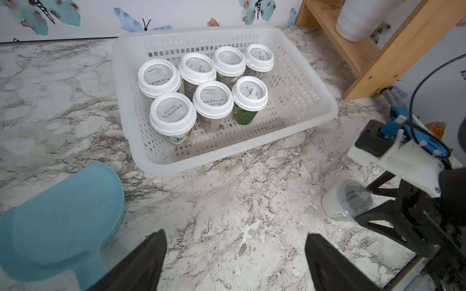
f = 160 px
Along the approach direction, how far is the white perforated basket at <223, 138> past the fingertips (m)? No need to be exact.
Still 0.26 metres.
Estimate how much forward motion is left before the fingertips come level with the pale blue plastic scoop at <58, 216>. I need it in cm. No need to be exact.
11 centimetres from the fingertips.
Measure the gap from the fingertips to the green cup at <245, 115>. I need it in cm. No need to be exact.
Distance is 26 centimetres.
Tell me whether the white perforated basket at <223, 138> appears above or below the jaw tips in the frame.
In the frame, the white perforated basket at <223, 138> is above the jaw tips.
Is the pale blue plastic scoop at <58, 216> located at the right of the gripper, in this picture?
Nope
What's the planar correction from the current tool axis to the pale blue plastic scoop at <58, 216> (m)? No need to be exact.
The gripper should go 0.26 metres to the left and 0.10 metres down.
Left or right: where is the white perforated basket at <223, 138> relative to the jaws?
Pretty sure it's left.
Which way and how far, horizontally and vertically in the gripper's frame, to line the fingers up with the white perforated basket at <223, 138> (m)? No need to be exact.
The in-plane displacement from the gripper axis to the white perforated basket at <223, 138> amounts to 0.02 metres to the left and 0.05 metres down.
